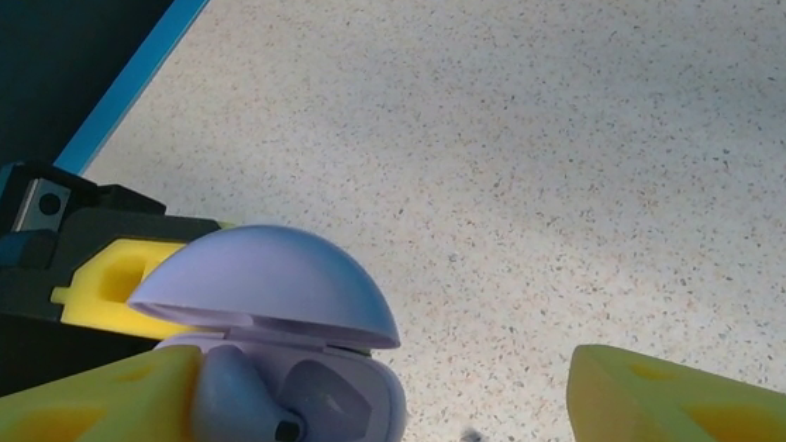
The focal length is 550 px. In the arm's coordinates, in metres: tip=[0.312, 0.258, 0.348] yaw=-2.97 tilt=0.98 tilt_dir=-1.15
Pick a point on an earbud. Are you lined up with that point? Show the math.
Earbud: pixel (238, 418)
Spot straight below the gripper: (387, 372)
Offset right in the picture: about -0.022 m
Offset up in the picture: about -0.007 m
Picture right, in the arm's axes = (cos(yaw), sin(yaw)) = (cos(-2.97), sin(-2.97)) = (-0.985, -0.171)
Picture up, in the arm's axes = (-sin(yaw), cos(yaw)) = (0.171, -0.985)
Move = offset right * picture right + offset up * picture up = -0.022 * (-0.985, -0.171) + (-0.007) * (0.171, -0.985) = (0.020, 0.011) m
Goal = tip + move = (0.312, 0.258) + (0.020, 0.011) = (0.332, 0.269) m
Length of the move = sqrt(0.020^2 + 0.011^2) = 0.023 m
Lined up (within 0.02 m)? 0.023 >= 0.02, so no
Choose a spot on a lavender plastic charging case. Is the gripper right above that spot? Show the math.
Lavender plastic charging case: pixel (279, 294)
Spot straight below the gripper: (387, 372)
Offset right in the picture: about -0.011 m
Offset up in the picture: about 0.010 m
Picture right, in the arm's axes = (cos(yaw), sin(yaw)) = (cos(-2.97), sin(-2.97)) = (-0.985, -0.171)
Picture up, in the arm's axes = (-sin(yaw), cos(yaw)) = (0.171, -0.985)
Move = offset right * picture right + offset up * picture up = -0.011 * (-0.985, -0.171) + 0.010 * (0.171, -0.985) = (0.013, -0.008) m
Goal = tip + move = (0.312, 0.258) + (0.013, -0.008) = (0.325, 0.250) m
Length of the move = sqrt(0.013^2 + (-0.008)^2) = 0.015 m
Lined up (within 0.02 m)? 0.015 < 0.02, so yes
